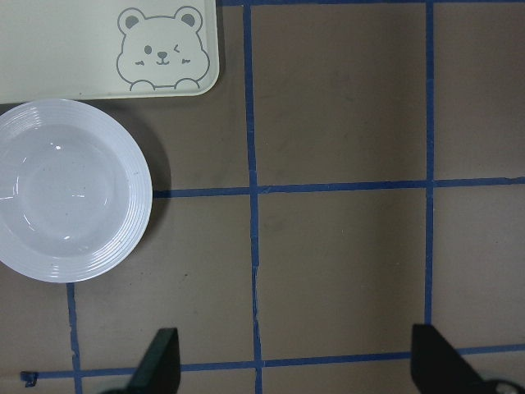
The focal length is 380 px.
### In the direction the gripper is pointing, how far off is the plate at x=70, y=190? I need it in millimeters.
331 millimeters ahead.

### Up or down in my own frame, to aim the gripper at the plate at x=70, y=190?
To aim directly at the plate at x=70, y=190, the end effector must shift, in its own frame, up.

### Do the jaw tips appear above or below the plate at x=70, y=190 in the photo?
The jaw tips appear below the plate at x=70, y=190 in the photo.

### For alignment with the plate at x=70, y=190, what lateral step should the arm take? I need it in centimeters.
Roughly 26.1 centimeters to the left for the plate at x=70, y=190.

